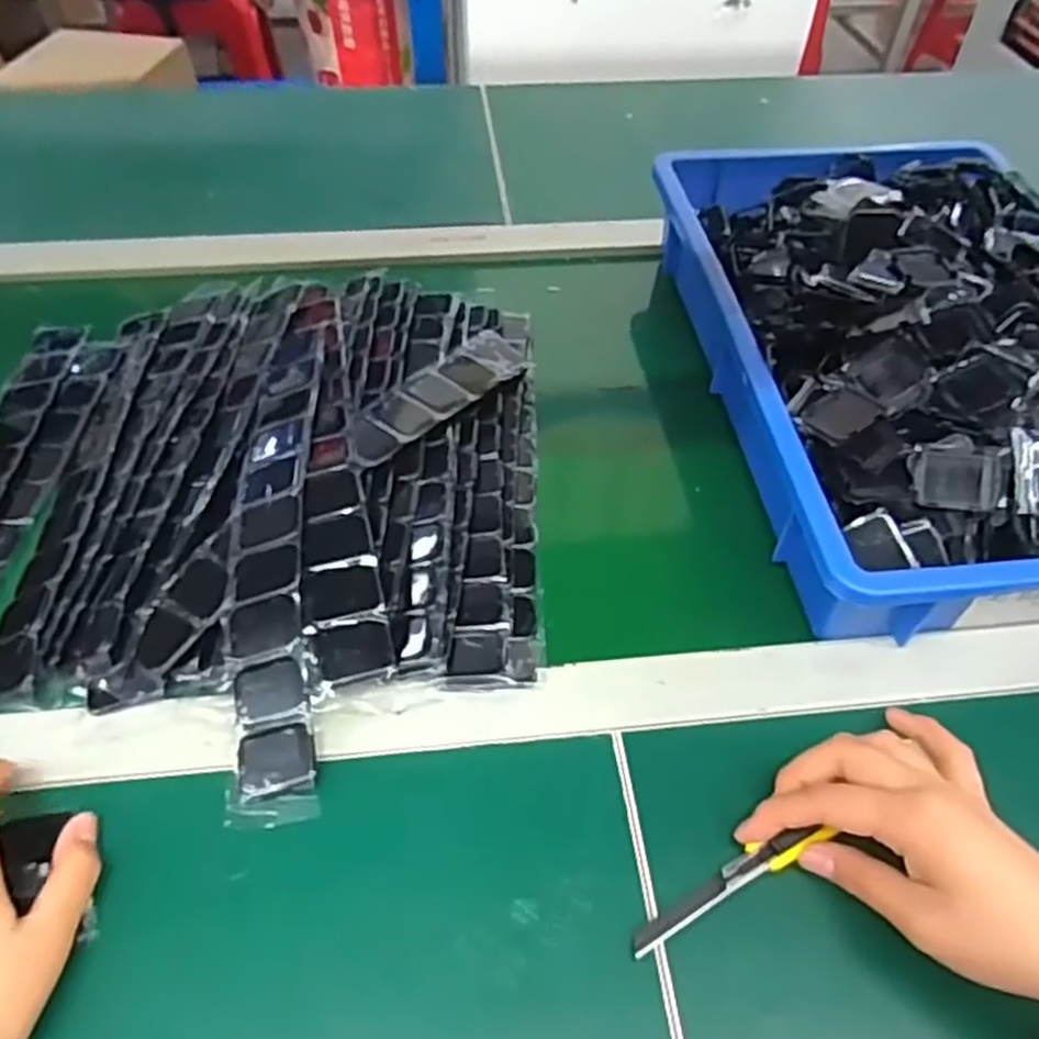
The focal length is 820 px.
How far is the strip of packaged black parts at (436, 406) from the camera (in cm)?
55.3
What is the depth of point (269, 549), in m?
0.46
